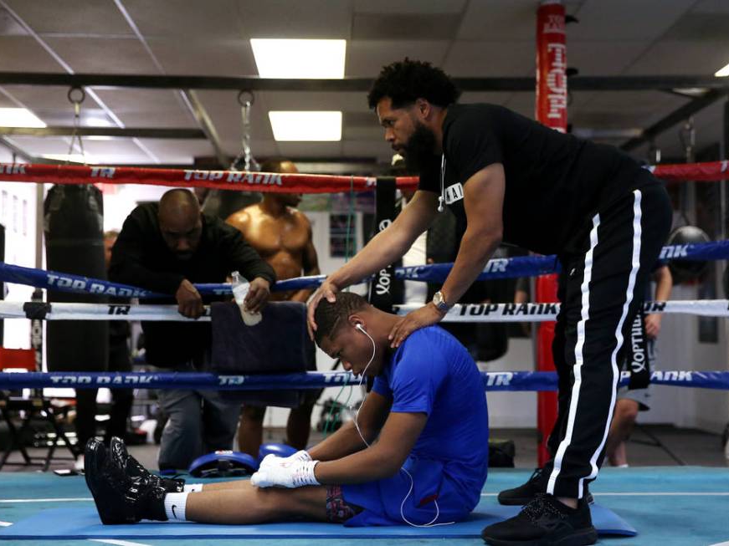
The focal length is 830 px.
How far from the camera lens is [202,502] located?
219 centimetres

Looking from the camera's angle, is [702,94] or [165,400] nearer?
[165,400]

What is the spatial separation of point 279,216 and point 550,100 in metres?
1.81

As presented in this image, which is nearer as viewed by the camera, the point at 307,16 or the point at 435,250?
the point at 435,250

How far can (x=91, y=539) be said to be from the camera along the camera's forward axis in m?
2.05

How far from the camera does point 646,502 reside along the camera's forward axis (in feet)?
8.78

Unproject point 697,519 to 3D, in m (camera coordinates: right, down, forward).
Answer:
(0.95, 0.71, 2.38)

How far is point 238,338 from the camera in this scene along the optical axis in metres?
3.22

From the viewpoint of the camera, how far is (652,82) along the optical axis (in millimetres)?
4091

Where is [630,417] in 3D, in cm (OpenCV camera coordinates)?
(135, 73, 420)

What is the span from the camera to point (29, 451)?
25.4 feet

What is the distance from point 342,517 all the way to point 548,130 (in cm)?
118

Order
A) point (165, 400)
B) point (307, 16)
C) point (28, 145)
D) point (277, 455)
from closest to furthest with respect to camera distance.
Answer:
point (277, 455), point (165, 400), point (307, 16), point (28, 145)

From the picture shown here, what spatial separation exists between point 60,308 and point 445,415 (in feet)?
5.71

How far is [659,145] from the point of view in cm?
956

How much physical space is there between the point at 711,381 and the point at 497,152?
1.64m

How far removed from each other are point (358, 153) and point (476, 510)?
26.2 feet

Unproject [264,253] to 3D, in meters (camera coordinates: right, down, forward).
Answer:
(-0.59, -0.11, 4.89)

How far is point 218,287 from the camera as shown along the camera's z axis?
3396 millimetres

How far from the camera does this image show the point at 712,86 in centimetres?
425

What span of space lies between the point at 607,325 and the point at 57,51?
5901mm

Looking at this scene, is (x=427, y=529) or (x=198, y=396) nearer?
(x=427, y=529)

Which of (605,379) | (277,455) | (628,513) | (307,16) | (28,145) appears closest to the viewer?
(605,379)
